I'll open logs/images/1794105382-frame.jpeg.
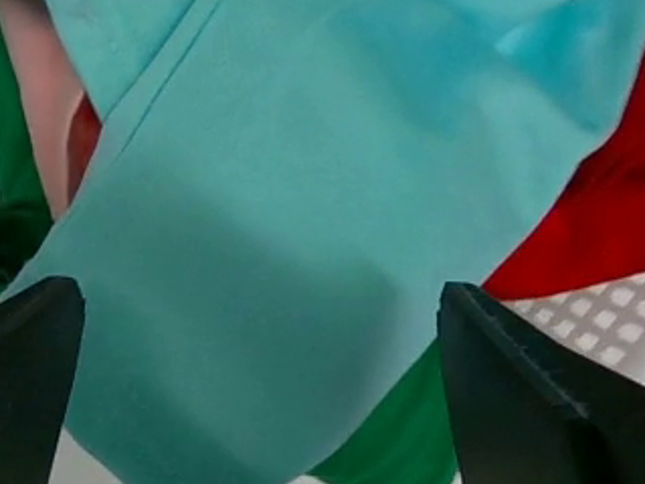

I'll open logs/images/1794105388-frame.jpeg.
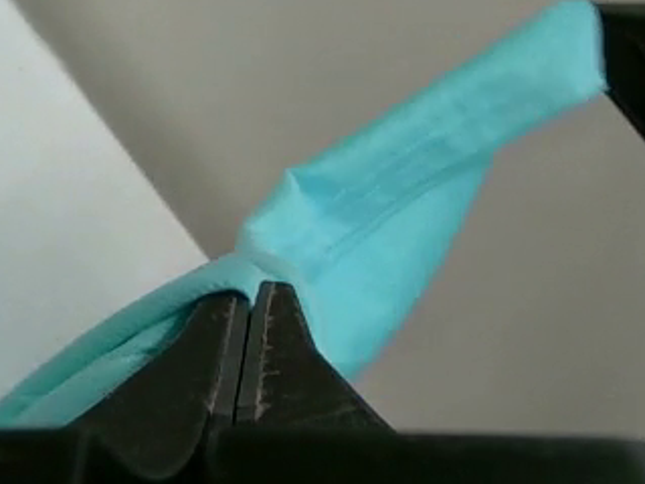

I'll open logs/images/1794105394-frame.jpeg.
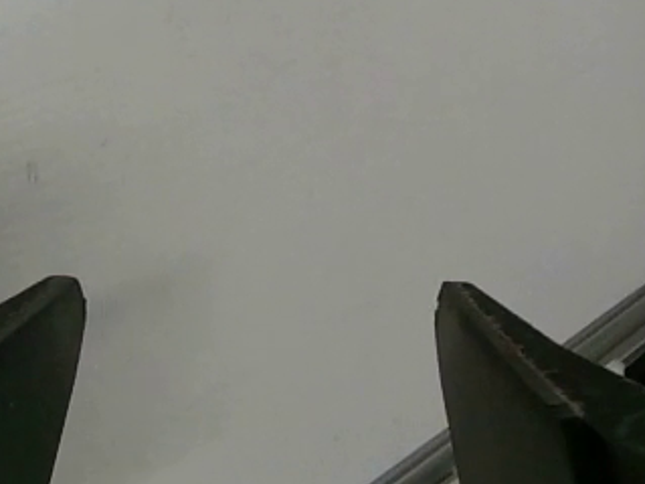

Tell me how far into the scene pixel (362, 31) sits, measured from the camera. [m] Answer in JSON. {"estimate_m": 0.314}
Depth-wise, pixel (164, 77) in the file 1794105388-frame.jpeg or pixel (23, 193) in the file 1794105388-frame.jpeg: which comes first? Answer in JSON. {"estimate": "pixel (23, 193) in the file 1794105388-frame.jpeg"}
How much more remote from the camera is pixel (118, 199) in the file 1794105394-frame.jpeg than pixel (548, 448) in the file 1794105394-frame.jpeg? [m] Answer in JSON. {"estimate_m": 0.175}
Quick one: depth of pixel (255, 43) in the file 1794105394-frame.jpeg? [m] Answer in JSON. {"estimate_m": 0.284}
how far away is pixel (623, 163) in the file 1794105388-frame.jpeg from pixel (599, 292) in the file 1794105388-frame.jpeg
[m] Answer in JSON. {"estimate_m": 0.140}
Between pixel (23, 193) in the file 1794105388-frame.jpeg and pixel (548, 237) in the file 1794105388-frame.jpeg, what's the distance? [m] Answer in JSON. {"estimate_m": 0.470}
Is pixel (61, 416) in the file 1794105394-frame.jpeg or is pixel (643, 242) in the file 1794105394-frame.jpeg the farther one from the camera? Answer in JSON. {"estimate": "pixel (643, 242) in the file 1794105394-frame.jpeg"}
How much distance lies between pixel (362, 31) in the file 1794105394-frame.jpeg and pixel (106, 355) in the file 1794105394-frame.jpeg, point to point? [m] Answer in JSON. {"estimate_m": 0.158}
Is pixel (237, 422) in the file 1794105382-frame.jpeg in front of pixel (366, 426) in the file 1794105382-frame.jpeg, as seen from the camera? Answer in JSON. {"estimate": true}
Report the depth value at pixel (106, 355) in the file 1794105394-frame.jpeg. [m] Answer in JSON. {"estimate_m": 0.277}
